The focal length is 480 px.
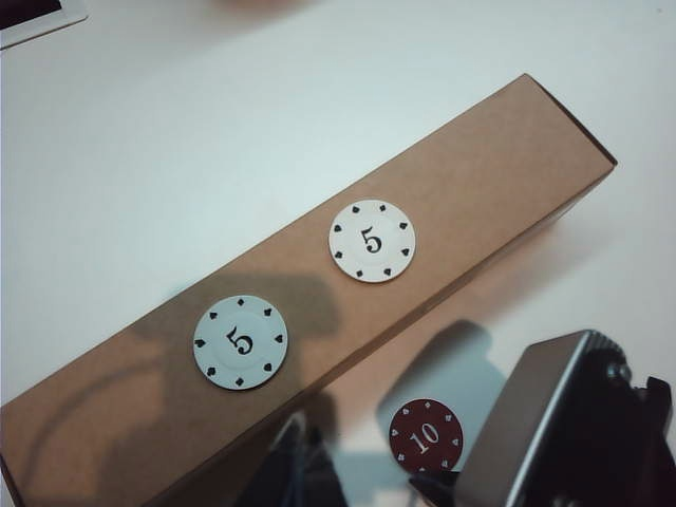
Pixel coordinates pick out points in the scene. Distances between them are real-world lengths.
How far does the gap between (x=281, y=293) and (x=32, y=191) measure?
18.7cm

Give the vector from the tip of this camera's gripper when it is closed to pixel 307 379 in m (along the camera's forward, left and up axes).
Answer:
(0.102, 0.007, -0.013)

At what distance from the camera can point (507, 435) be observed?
137 millimetres

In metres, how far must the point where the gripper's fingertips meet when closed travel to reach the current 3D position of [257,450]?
0.172

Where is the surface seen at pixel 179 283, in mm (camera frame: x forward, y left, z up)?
(274, 96, -16)

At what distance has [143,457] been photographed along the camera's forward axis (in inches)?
7.34

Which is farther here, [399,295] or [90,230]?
[90,230]

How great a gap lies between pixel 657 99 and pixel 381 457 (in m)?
0.288

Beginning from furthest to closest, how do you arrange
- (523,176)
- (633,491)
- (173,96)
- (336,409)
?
(173,96), (336,409), (523,176), (633,491)

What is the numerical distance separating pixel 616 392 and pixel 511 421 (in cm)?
3.2

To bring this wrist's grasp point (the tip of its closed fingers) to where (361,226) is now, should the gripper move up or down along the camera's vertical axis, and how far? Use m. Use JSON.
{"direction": "up", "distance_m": 0.051}

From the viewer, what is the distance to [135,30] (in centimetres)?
32.3

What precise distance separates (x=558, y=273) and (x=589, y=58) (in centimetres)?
15.5

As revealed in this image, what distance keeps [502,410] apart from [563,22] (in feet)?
0.984

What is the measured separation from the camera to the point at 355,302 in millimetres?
206

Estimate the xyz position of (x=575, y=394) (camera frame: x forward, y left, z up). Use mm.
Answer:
(132, -62, -38)

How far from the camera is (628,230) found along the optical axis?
0.291m

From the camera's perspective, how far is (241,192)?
0.955ft

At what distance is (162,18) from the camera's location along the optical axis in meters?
0.326

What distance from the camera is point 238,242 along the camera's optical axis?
0.282m

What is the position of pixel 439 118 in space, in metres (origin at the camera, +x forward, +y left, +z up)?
(0.310, -0.060, 0.088)

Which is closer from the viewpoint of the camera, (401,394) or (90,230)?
(401,394)

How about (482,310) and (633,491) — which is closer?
(633,491)

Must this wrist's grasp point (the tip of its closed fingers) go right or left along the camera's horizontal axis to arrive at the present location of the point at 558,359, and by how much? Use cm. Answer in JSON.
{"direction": "right", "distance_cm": 7.0}

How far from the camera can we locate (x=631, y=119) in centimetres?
31.3

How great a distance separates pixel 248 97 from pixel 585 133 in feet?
0.654

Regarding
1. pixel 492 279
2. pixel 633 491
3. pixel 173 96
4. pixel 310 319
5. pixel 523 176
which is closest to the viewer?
pixel 633 491
